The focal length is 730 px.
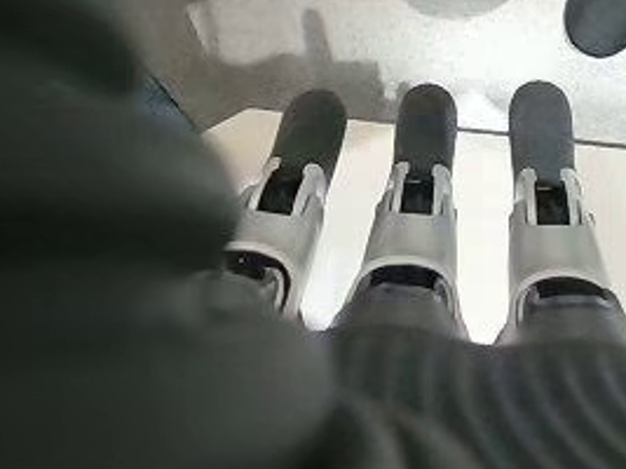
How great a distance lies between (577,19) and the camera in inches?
20.55

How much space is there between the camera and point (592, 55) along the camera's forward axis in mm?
535

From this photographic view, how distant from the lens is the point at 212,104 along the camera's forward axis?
26.58 inches

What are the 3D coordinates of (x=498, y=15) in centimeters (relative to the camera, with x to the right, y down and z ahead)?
(15.1, -17.7, 57.1)

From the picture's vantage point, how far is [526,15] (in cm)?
56.4

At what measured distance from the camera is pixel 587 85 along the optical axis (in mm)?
569

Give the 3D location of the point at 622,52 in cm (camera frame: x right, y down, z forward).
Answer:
(24.9, -14.2, 55.1)

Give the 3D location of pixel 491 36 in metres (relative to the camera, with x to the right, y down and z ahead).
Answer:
(0.146, -0.161, 0.579)

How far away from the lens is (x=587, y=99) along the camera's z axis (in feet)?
1.882

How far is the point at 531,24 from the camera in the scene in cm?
56.5

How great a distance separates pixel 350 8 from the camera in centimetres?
60.6

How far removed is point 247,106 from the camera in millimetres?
666
